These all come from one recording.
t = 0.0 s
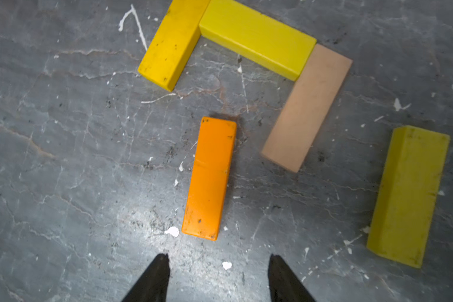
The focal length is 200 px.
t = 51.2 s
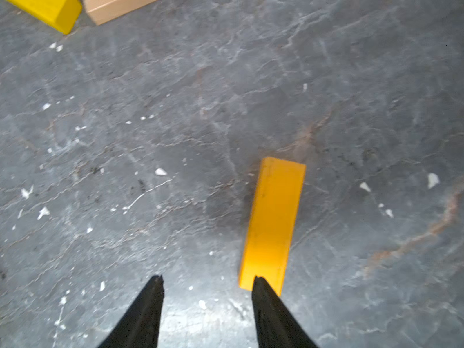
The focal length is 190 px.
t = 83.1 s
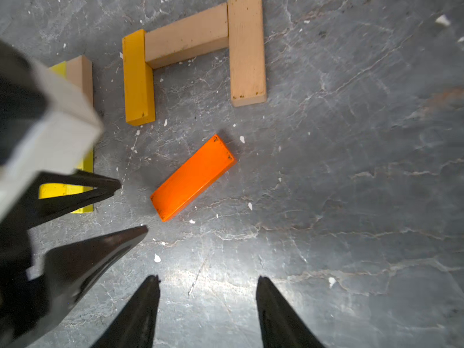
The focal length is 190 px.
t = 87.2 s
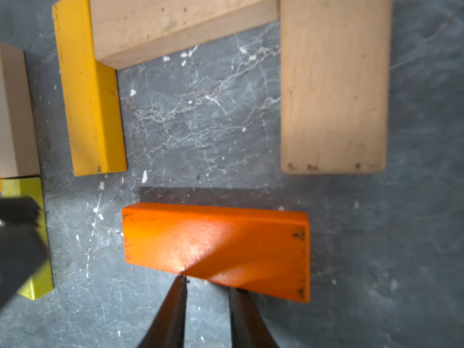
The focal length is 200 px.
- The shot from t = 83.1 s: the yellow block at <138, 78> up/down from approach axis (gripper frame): up: 80 mm
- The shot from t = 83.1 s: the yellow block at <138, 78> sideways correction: left: 78 mm
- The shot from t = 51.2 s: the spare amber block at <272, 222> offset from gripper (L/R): right: 44 mm
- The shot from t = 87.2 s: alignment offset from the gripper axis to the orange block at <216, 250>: right: 2 mm; up: 25 mm
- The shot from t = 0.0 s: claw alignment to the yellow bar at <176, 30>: left: 38 mm; up: 97 mm
